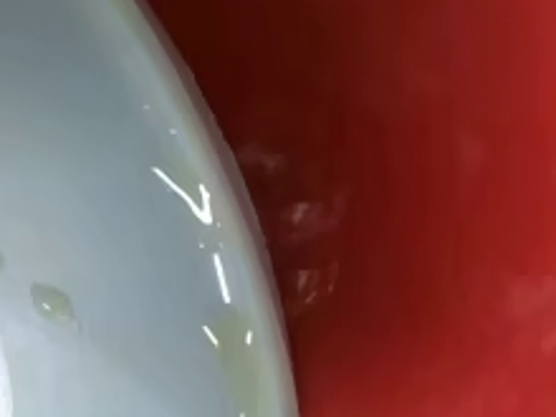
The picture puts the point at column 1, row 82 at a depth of 9.8 cm.
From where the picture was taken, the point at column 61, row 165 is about 10.0 cm away.
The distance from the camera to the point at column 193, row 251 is 9.9 cm.
